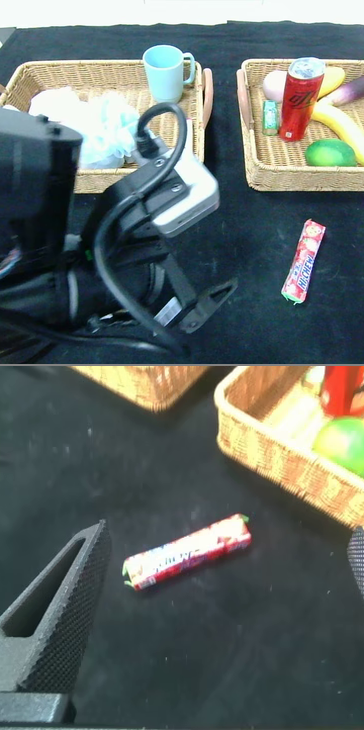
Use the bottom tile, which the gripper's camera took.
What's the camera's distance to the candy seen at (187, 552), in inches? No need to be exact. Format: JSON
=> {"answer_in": 13}
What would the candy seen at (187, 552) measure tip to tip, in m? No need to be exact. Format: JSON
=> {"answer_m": 0.13}
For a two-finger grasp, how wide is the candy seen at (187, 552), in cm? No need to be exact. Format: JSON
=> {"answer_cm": 3}
